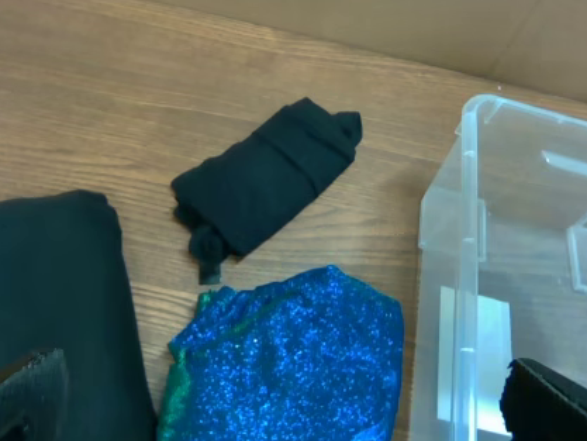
distance between the surface at (500, 116) and the surface at (245, 14):
354 mm
sensor-to-surface at (245, 14) distance:
591 mm
farther one between the surface at (270, 23) and the surface at (130, 245):
the surface at (270, 23)
